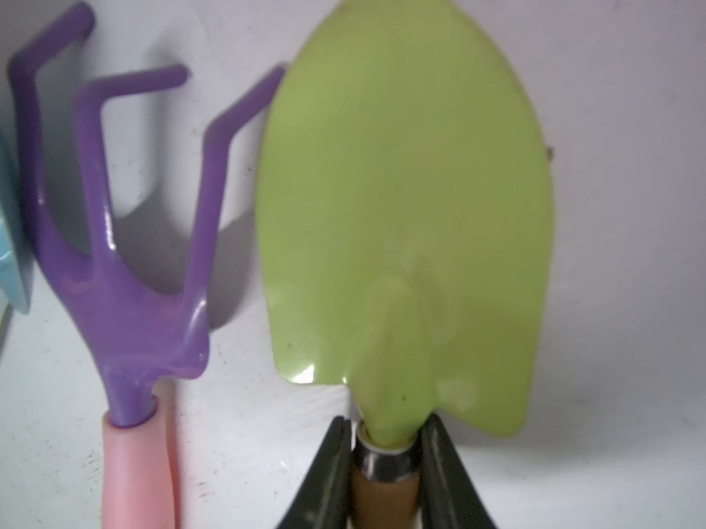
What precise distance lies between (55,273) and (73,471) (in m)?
0.123

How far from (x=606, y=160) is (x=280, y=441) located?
121 mm

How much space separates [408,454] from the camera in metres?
0.070

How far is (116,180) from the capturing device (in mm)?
86

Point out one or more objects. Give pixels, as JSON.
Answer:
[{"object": "green trowel", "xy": [403, 206]}]

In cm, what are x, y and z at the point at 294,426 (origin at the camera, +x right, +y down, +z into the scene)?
(-1.9, 5.1, 10.3)

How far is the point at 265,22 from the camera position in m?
0.066

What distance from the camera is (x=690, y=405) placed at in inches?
2.54

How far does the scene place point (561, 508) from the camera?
83 mm

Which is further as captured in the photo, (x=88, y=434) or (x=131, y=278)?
(x=88, y=434)

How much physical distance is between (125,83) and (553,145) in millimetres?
99

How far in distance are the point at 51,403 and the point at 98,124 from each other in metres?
0.122

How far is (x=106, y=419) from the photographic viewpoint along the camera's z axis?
0.360 ft

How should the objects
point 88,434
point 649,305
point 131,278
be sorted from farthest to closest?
point 88,434 → point 131,278 → point 649,305

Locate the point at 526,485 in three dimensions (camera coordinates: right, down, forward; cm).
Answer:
(5.2, 6.1, 8.4)

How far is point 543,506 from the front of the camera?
85mm

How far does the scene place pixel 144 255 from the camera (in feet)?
0.302

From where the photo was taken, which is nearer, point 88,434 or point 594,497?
point 594,497
